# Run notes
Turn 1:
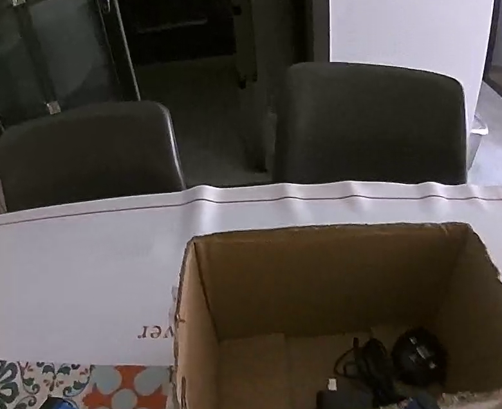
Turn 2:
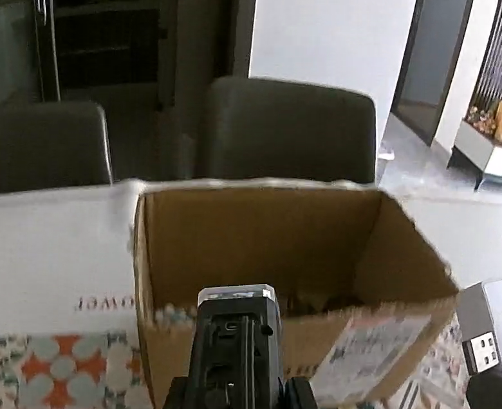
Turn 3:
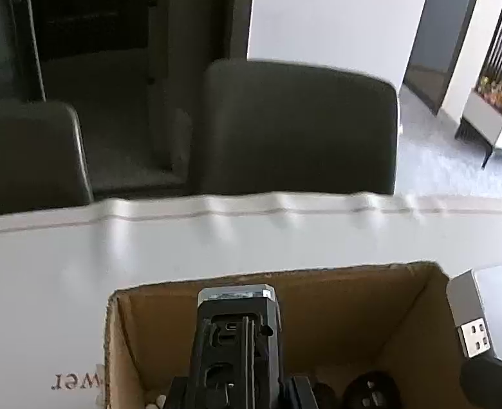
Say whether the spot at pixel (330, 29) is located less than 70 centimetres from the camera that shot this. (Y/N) N
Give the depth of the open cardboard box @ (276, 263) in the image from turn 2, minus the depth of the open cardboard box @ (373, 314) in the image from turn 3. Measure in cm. 10.5
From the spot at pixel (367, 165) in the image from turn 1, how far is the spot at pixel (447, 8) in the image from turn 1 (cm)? 88.2
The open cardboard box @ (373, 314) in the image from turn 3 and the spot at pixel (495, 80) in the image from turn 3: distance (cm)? 273.1
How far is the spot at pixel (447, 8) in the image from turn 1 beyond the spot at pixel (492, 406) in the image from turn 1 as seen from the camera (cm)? 95.2
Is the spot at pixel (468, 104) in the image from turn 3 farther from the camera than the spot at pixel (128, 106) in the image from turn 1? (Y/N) Y
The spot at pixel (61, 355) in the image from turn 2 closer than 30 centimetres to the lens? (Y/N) N
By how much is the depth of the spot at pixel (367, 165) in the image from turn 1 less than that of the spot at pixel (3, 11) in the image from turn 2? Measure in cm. 41.5
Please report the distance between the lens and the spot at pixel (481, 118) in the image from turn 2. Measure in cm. 236.1
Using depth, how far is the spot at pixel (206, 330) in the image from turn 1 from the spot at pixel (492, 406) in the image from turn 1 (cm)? 24.0
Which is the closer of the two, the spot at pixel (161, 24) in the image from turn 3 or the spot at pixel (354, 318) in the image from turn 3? spot at pixel (354, 318) in the image from turn 3
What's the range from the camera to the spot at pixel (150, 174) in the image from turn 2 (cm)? 203.6
